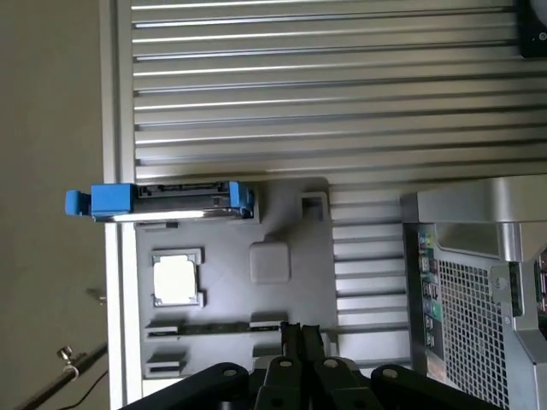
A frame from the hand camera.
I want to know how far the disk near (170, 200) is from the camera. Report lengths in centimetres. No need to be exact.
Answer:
23 centimetres
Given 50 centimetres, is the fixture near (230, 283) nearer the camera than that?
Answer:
yes
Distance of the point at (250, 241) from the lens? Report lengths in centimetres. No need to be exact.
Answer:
37 centimetres
